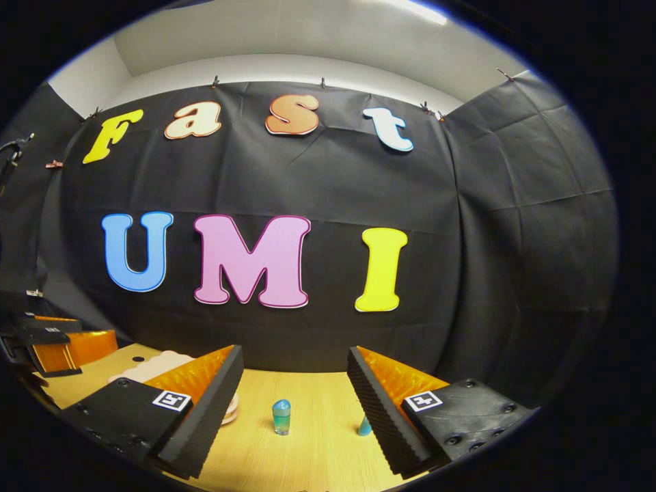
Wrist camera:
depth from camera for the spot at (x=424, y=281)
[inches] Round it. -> about 29 inches
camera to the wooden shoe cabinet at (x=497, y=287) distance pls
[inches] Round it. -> I can't find the wooden shoe cabinet in this picture.
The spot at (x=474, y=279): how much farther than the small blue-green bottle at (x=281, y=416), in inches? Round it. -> about 17 inches
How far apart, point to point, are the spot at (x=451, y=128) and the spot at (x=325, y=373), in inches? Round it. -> about 57 inches
